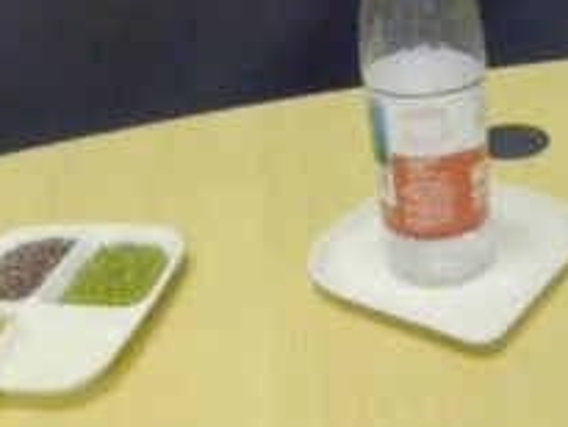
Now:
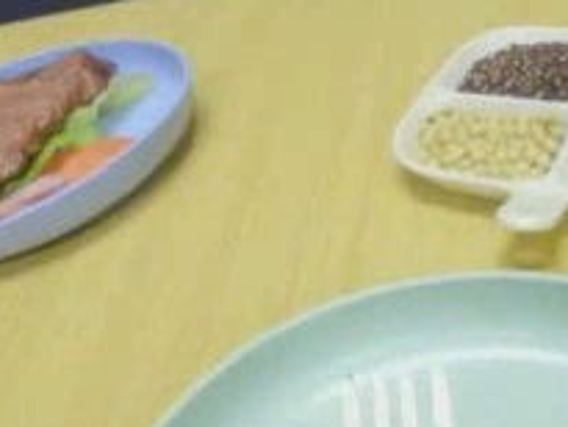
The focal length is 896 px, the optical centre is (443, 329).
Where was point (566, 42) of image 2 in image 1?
[55, 239]
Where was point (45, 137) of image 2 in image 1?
out of view
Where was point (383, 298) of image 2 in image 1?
out of view
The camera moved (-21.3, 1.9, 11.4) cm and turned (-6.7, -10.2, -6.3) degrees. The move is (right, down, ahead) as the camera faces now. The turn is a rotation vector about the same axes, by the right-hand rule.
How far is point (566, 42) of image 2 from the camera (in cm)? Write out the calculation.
Match in image 1: (55, 239)
Lens distortion: too large to triangulate
Estimated depth ~ 46.6 cm
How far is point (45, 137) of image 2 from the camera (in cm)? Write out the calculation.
Match in image 1: out of view, so can't triangulate
Estimated depth ~ 42.6 cm
